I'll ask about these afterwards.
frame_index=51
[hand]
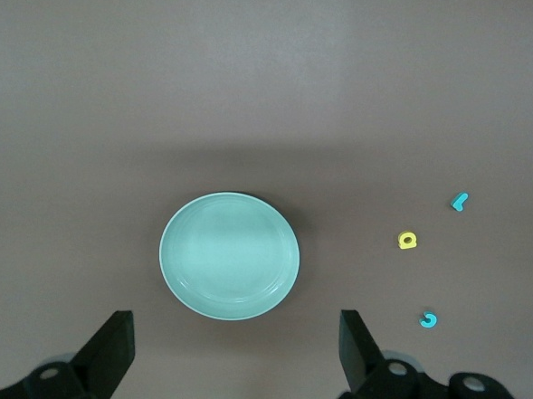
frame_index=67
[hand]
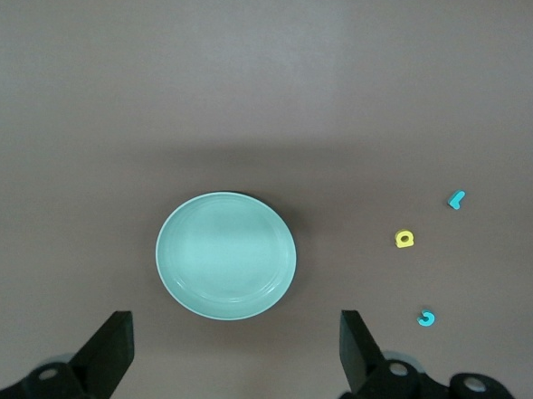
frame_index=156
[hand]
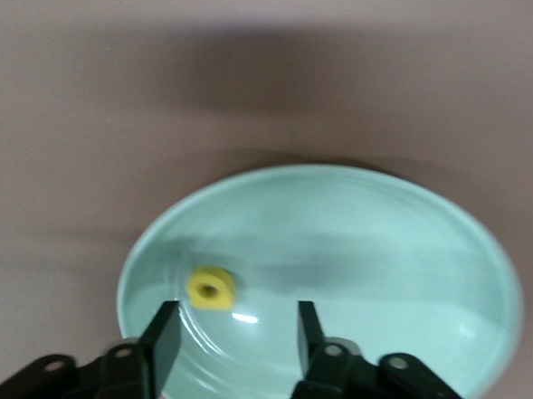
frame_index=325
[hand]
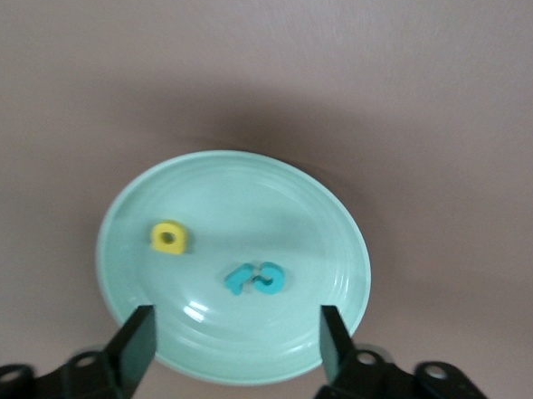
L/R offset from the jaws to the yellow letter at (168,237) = left by 5.9 centimeters
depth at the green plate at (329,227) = 25.1 centimeters
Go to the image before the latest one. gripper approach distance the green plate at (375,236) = 1.1 centimeters
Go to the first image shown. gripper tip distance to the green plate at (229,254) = 35.4 centimeters
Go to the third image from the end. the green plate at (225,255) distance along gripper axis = 34.5 centimeters
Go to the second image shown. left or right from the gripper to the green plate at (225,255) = left
